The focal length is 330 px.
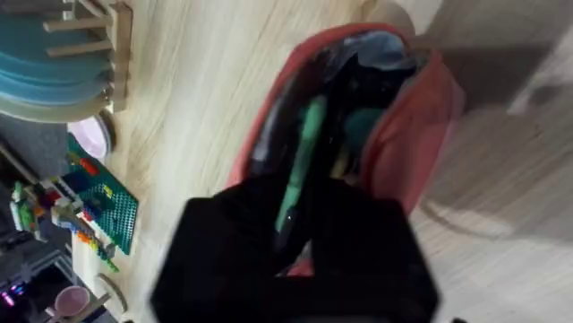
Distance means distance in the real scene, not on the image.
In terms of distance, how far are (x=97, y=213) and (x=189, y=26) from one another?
394mm

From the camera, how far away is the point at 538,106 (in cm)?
17.2

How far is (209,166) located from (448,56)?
0.812 ft

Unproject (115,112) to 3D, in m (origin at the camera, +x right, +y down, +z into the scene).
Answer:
(-0.216, -0.055, 0.405)

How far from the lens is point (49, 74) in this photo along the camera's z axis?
281 mm

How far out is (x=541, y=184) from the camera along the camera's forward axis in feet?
0.608

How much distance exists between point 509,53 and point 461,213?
0.103m

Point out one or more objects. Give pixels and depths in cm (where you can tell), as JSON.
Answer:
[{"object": "green brick plate", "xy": [99, 211], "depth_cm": 53.1}, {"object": "light green pen", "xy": [300, 161]}]

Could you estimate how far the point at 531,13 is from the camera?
6.23 inches

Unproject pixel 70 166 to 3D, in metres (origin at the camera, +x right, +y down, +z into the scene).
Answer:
(-0.351, 0.015, 0.521)

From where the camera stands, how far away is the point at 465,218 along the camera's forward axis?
8.57 inches

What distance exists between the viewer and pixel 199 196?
1.241 feet

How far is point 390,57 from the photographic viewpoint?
197 millimetres

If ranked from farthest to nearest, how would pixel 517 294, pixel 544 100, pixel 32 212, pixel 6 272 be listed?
pixel 6 272
pixel 32 212
pixel 517 294
pixel 544 100

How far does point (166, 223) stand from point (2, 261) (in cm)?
399.2

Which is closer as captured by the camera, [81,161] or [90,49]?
[90,49]

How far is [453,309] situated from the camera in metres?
0.252

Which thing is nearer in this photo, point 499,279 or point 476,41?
point 476,41
